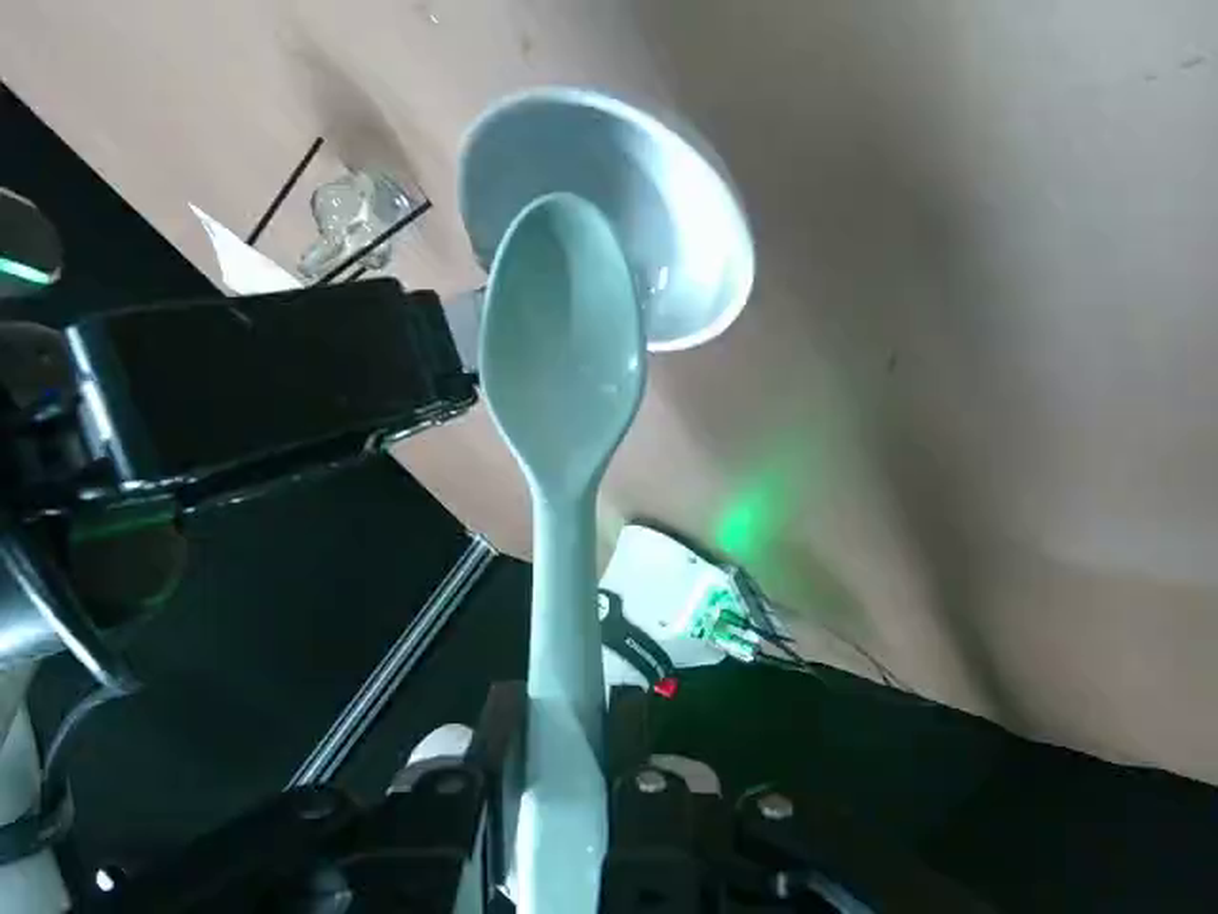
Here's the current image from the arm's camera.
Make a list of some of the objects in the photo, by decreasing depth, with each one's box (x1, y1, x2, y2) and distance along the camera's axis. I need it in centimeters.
- metal rod: [287, 535, 497, 788], 131.1 cm
- white electronic device: [599, 524, 776, 695], 79.4 cm
- clear glass object: [299, 171, 415, 280], 56.7 cm
- white bowl: [459, 88, 756, 352], 21.6 cm

